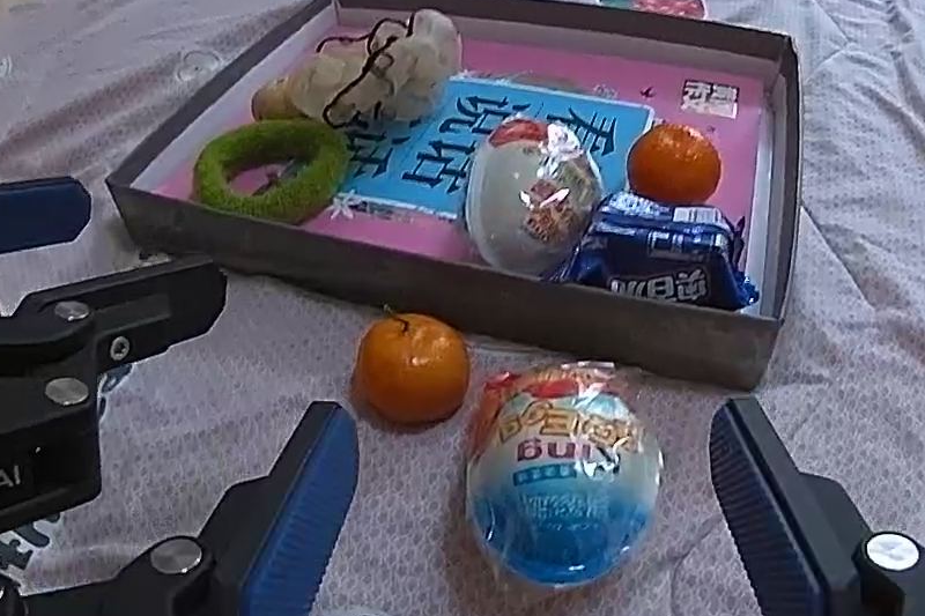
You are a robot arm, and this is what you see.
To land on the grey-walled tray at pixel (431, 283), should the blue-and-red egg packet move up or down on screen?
Up.
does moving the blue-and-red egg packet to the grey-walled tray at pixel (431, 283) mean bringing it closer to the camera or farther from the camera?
Farther.
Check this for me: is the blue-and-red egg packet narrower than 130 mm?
Yep.
